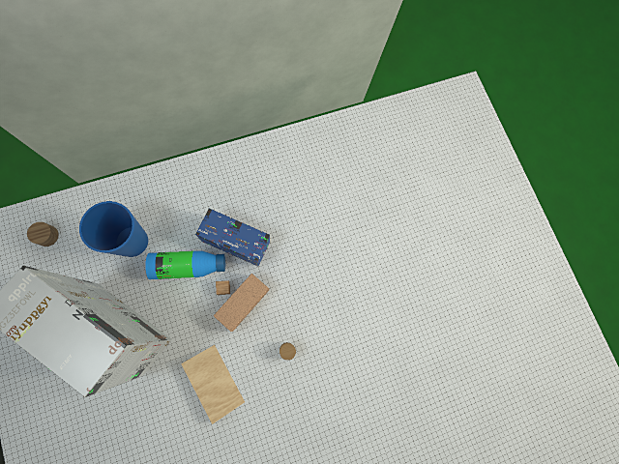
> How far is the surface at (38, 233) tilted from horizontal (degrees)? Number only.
0
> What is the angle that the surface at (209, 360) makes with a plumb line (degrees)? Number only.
70
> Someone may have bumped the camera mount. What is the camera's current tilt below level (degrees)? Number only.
76
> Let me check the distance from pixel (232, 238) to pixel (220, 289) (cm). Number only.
9.1
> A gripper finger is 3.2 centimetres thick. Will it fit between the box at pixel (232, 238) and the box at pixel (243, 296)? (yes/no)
No
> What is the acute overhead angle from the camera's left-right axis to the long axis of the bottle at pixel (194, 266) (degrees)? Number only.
3
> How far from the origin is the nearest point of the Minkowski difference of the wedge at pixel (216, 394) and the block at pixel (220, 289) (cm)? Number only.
8.2
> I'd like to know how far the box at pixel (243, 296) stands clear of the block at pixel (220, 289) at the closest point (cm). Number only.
0.8
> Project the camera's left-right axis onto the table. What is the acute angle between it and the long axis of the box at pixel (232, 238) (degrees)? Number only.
23
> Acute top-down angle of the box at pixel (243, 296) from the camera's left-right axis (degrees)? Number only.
50
